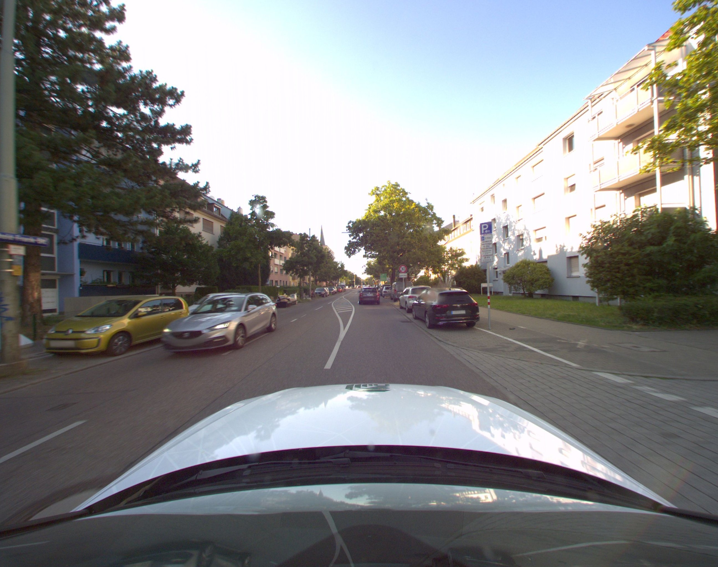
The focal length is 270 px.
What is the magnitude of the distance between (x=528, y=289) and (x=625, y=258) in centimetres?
1091

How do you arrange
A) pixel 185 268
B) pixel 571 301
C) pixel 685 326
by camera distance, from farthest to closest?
pixel 185 268
pixel 571 301
pixel 685 326

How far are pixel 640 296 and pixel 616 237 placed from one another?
2.69 meters

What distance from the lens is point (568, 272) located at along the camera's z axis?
18.6 m

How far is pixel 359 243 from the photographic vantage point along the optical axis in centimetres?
2981

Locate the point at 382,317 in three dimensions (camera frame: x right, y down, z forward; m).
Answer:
(0.94, 1.73, 13.29)

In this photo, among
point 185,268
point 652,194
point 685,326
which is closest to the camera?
point 685,326

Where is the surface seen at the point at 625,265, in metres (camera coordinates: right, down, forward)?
(8.86, -0.53, 9.09)

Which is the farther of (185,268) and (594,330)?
(185,268)

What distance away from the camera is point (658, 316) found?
8059 mm

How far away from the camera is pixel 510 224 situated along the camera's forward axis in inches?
1054

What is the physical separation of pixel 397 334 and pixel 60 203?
10626 mm

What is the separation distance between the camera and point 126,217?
31.9 feet

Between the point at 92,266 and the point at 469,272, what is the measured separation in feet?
111

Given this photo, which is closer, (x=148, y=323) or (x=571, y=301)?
(x=148, y=323)

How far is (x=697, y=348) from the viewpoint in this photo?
5.82 metres

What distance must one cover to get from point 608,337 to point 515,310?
6502 mm

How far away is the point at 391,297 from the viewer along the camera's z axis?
1123 inches

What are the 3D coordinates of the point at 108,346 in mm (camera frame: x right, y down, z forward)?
(-6446, 1619, 6783)

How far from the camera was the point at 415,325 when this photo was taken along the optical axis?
10689 millimetres

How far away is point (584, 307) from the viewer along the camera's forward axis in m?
13.1

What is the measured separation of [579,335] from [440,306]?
3.77m

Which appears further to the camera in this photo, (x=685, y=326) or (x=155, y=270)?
(x=155, y=270)
